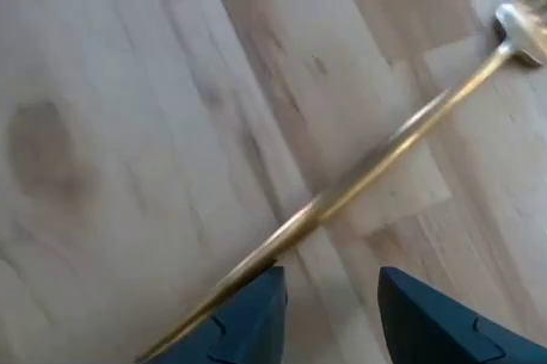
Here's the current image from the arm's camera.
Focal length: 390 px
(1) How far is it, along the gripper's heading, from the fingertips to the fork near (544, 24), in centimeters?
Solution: Around 5.2 centimeters forward.
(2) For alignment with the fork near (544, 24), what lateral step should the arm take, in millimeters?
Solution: Close to 74 millimeters to the right.
